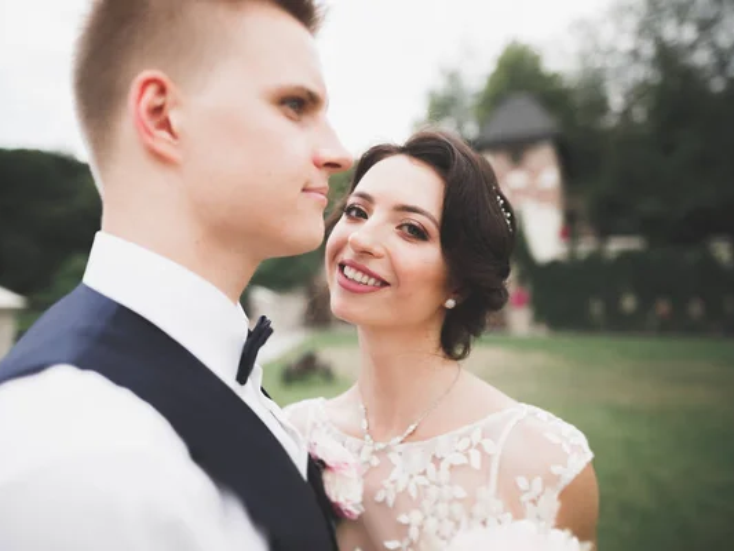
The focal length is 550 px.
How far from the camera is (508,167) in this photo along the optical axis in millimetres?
30545

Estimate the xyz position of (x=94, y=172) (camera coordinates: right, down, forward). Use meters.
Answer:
(-0.62, -0.23, 1.24)

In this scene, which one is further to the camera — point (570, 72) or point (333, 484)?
point (570, 72)

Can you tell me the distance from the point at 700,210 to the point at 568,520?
28.2m

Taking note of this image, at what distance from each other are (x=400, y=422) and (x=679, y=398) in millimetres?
11148

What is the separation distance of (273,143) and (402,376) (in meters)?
1.57

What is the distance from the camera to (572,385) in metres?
12.6

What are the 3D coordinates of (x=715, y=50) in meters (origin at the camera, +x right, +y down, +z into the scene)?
(16.42, -10.62, 26.48)

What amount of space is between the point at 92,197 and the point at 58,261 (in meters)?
2.82

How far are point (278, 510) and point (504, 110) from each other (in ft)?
111

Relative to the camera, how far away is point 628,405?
35.6 ft

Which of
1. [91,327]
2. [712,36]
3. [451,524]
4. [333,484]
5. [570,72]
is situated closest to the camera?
[91,327]

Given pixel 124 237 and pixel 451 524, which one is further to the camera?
pixel 451 524

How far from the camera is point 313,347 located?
62.6ft

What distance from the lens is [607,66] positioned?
31.4 metres

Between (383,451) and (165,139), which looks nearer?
(165,139)

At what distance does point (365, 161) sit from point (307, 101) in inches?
62.7

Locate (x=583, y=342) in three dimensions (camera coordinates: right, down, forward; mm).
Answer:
(8125, 2512, 20988)

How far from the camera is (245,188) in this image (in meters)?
1.08

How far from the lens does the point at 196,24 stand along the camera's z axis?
3.58ft

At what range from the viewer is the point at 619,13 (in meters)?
30.0

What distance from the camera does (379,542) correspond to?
2.13m

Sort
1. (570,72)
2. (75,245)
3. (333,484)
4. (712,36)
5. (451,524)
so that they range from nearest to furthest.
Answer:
(333,484) → (451,524) → (75,245) → (712,36) → (570,72)
